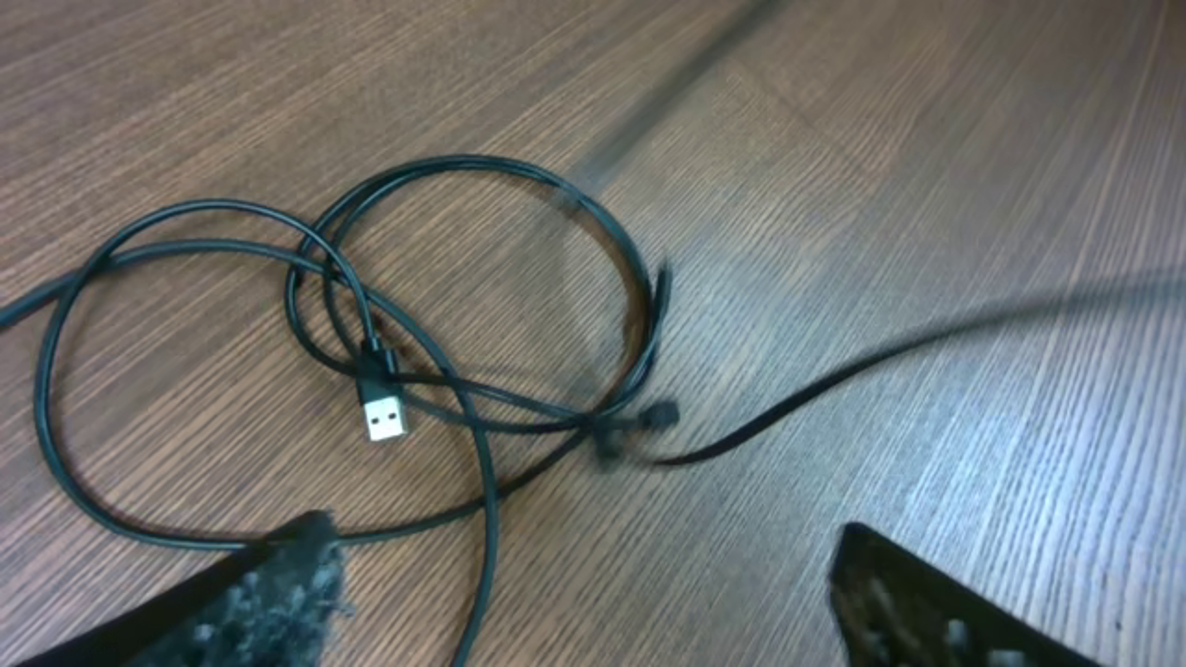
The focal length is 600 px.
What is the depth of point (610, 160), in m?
0.276
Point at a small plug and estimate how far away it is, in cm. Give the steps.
Location: (380, 399)
Endpoints: (372, 341), (385, 437)
Apparent size = sqrt((385 - 372)^2 + (437 - 341)^2) = 97 px
True size ≈ 3.3 cm
Depth = focal length * true size / apparent size = 600 * 3.3 / 97 = 20.4 cm
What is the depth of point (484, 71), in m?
0.276
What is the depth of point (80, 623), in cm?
16.5
